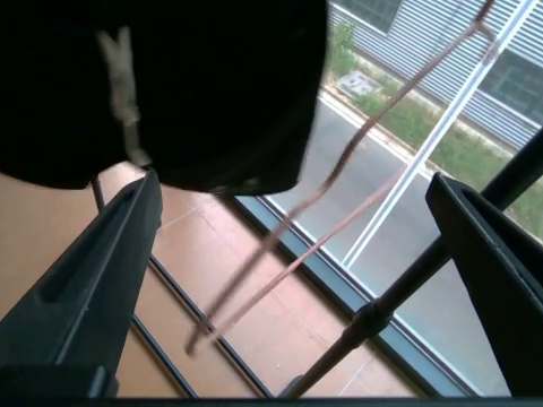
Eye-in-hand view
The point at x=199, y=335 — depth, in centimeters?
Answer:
114.2 cm
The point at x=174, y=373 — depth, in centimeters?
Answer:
107.5 cm
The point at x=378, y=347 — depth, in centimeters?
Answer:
119.8 cm
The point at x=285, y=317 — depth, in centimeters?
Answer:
118.7 cm
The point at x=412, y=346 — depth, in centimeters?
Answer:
121.5 cm
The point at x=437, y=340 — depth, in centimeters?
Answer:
122.3 cm
